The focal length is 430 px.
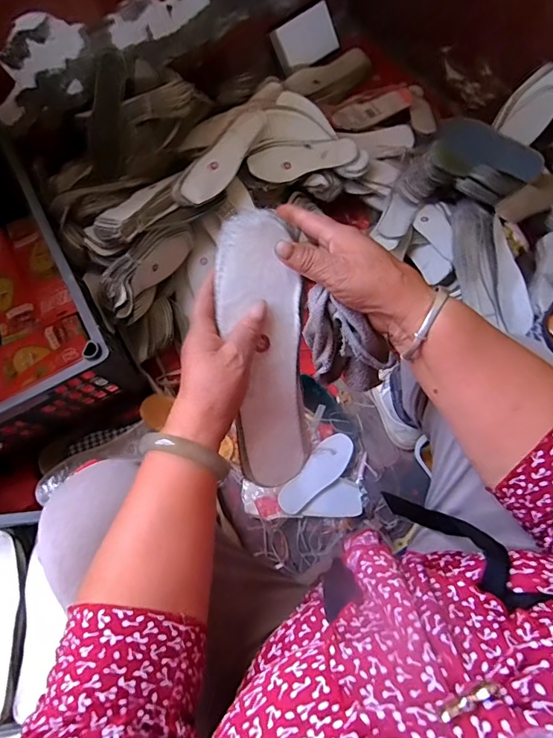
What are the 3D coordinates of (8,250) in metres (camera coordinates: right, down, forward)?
(-0.537, -0.238, 0.852)

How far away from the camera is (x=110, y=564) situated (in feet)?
0.97

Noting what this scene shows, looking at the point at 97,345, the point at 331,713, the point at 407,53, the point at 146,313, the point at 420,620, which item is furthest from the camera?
the point at 407,53

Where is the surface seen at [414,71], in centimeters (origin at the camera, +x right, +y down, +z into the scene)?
(35.4, -76.2, 109.4)

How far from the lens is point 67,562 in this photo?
1.121 feet

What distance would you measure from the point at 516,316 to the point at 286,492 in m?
0.51

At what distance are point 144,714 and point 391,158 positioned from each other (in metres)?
0.99

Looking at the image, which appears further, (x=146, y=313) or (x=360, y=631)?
(x=146, y=313)

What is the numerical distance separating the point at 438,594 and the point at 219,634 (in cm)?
20.6

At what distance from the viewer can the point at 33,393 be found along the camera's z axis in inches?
24.04

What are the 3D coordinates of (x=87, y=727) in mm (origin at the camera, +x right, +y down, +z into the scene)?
(-109, 206, 248)

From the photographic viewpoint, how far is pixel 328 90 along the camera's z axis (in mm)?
1060

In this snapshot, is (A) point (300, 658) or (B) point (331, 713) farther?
(A) point (300, 658)

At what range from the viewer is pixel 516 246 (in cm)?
80.4

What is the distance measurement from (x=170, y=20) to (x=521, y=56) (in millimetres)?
726

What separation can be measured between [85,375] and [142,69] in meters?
0.67

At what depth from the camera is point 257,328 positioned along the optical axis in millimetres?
352

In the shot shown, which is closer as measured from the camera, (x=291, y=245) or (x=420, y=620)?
(x=420, y=620)

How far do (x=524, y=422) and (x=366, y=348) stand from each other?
0.12 m

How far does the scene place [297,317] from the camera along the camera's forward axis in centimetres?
37.0

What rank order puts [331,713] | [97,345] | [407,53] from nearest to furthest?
[331,713] < [97,345] < [407,53]

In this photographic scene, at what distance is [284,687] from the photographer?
24.1 cm

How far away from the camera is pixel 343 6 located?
3.638 feet
